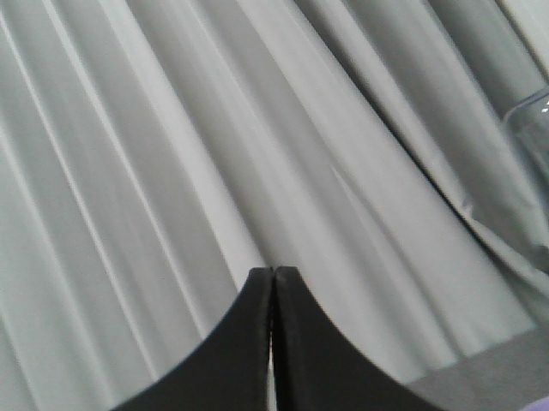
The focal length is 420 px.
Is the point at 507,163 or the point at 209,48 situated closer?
the point at 507,163

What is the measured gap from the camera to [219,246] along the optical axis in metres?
0.865

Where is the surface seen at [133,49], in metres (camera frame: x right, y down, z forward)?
(-0.291, -0.298, 0.914)

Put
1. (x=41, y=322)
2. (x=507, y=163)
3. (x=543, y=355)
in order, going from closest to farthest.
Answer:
(x=543, y=355) < (x=507, y=163) < (x=41, y=322)

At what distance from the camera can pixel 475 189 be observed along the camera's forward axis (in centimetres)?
78.9

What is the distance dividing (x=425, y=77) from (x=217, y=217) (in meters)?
0.471

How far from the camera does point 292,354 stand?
0.076 meters

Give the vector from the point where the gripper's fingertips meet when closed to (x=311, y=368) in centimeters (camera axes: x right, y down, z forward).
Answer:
(0.7, -0.1, -5.0)

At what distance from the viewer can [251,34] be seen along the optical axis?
0.861 meters

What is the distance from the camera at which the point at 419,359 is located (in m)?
0.797

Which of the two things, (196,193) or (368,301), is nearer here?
(368,301)

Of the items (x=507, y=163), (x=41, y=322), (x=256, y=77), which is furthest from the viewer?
(x=41, y=322)

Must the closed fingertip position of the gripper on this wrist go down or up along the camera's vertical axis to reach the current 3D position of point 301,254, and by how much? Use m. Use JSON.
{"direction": "down", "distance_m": 0.098}

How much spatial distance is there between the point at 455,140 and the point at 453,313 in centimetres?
31.9

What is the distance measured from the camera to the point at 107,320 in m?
0.888

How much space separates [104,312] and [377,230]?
577mm

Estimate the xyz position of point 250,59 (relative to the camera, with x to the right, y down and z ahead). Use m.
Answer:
(-0.041, -0.261, 0.858)

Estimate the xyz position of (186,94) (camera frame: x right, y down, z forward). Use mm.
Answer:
(-175, -197, 887)

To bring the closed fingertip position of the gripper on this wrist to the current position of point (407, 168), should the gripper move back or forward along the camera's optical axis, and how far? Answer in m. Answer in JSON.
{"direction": "forward", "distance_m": 0.647}

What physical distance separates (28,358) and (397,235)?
2.611ft

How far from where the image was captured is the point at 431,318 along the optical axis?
79.7cm

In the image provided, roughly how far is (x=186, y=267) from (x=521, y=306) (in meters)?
0.622

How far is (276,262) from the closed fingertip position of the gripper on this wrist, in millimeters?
736

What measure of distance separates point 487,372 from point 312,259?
1.119ft

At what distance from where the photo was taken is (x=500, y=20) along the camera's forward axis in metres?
0.775

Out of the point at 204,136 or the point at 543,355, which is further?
the point at 204,136

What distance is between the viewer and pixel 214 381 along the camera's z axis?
0.217ft
